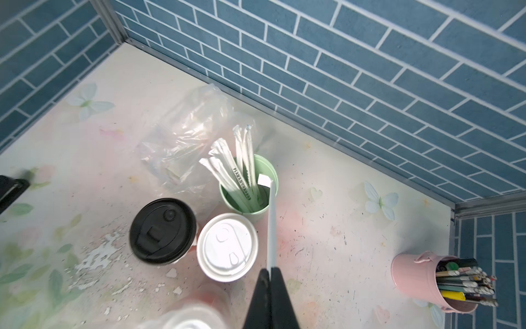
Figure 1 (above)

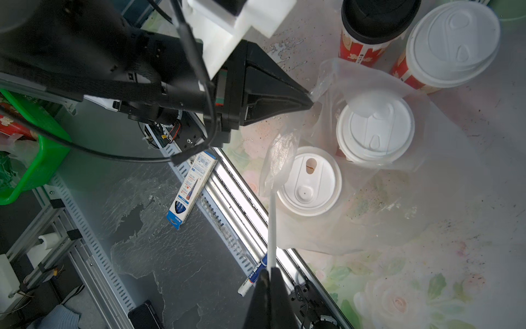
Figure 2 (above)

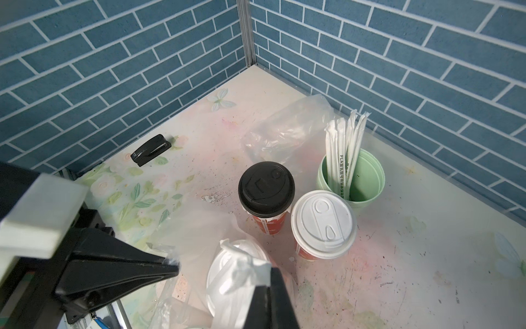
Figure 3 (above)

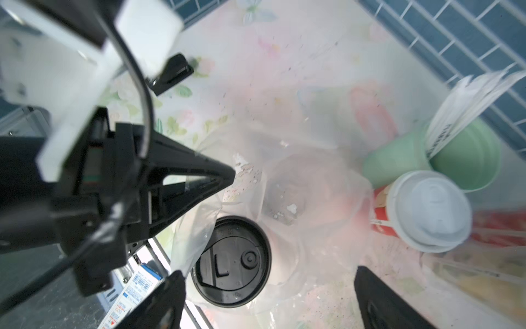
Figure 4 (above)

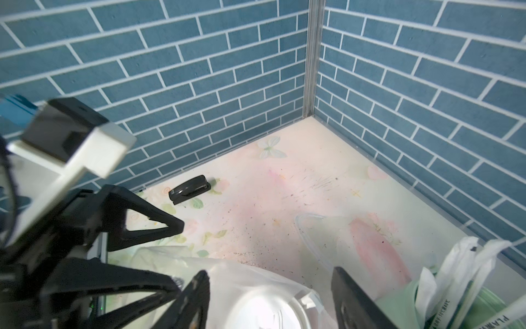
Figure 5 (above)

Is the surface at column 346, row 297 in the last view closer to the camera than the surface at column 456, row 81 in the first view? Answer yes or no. yes
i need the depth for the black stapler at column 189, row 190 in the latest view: about 19.5 inches
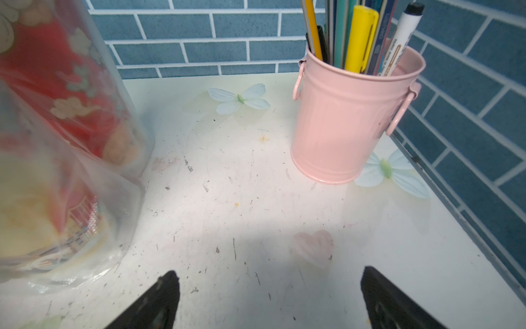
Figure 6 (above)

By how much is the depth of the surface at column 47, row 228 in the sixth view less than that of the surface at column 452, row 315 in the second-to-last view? 4.2 inches
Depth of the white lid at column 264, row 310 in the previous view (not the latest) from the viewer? about 7.1 inches
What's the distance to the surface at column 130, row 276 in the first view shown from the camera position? about 15.4 inches
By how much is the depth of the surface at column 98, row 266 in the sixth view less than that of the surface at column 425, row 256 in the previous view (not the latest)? 8.7 inches
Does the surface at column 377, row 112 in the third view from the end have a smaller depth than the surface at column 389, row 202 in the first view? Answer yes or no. yes
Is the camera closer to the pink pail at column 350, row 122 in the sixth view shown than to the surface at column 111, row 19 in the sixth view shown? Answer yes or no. yes
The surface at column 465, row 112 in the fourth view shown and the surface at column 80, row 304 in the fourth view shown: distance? about 27.2 inches
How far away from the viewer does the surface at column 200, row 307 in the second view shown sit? about 18.9 inches
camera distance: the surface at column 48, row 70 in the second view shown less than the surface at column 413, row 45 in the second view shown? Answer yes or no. yes
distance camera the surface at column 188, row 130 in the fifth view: about 22.4 inches
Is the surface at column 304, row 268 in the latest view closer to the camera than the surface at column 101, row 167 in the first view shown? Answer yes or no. yes
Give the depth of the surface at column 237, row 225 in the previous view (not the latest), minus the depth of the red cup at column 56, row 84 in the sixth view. 12.4 inches
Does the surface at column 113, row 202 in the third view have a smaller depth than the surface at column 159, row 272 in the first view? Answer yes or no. no
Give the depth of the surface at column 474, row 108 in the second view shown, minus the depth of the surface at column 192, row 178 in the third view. -6.2 inches
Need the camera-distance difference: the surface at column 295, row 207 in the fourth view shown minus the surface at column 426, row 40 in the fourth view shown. about -2.4 inches
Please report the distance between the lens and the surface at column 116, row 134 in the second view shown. about 20.9 inches
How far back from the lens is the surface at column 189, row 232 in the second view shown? about 19.2 inches
